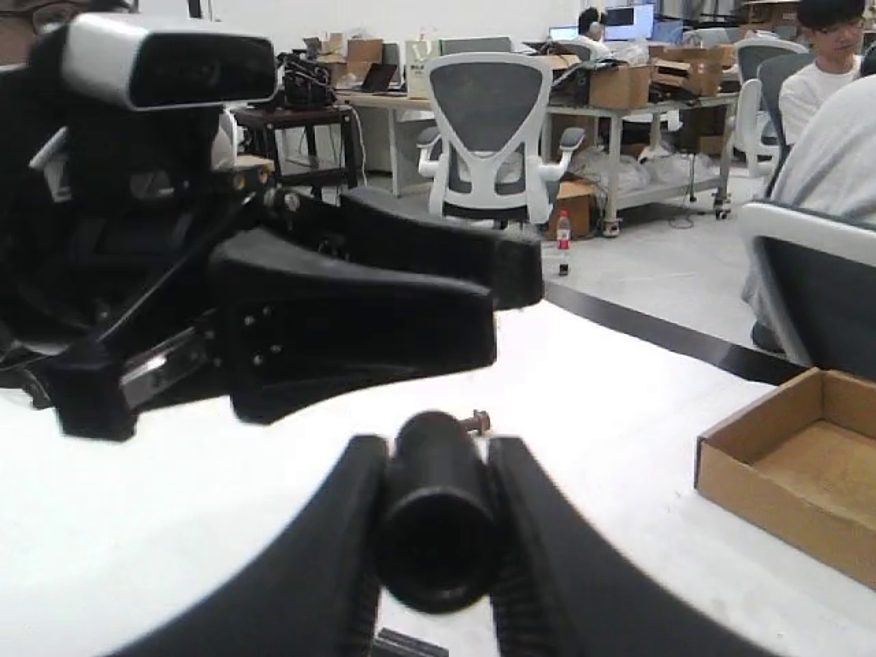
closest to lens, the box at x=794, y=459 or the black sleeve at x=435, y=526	The black sleeve
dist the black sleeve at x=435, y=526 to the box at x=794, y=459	46 cm
